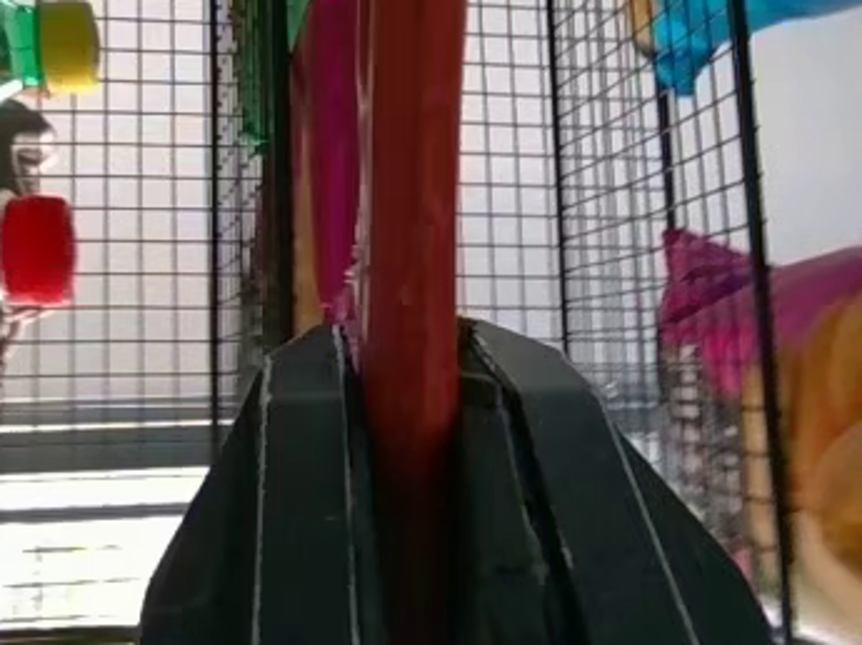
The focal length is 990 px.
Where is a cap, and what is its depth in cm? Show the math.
Position in the image: (33, 226)
Edges: (37, 196), (37, 306)
Span in pixels = 306 − 196 = 110 px
Physical span ≈ 2.9 cm
Depth = focal length × physical span / span in pixels = 990 × 2.9 / 110 = 26.1 cm
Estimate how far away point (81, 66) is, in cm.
31.9
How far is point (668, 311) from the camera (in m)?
0.354
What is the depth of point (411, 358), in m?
0.073
